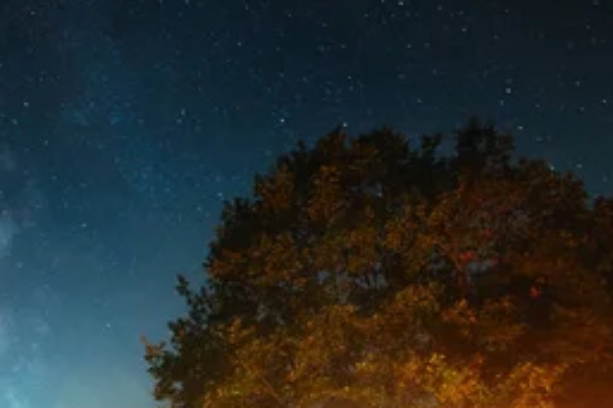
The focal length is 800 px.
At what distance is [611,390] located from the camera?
36.3 metres

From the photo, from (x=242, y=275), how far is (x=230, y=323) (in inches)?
62.5

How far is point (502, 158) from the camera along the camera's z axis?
27.9 meters

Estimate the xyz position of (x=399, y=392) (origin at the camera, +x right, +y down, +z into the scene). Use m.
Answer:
(2.63, 5.55, 23.85)

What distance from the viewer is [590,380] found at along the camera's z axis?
34.9m

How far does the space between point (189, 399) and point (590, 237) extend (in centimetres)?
1519

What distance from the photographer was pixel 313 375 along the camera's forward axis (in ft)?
76.2

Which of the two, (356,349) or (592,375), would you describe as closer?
(356,349)

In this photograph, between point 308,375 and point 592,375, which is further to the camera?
point 592,375

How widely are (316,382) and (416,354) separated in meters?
3.08

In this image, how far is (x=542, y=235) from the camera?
27.7 metres

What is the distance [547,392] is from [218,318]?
10.3m

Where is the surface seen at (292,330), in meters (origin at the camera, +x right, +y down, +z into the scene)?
(-0.49, 3.76, 23.63)

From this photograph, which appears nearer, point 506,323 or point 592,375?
point 506,323

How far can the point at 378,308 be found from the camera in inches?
964

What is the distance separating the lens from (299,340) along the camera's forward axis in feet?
76.3

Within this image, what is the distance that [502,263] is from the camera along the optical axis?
90.0 ft

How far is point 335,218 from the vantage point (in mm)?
25217

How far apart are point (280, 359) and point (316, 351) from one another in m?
1.44

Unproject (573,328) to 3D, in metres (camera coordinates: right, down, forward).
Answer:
(8.66, 4.16, 27.85)

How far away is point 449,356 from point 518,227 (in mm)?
5283
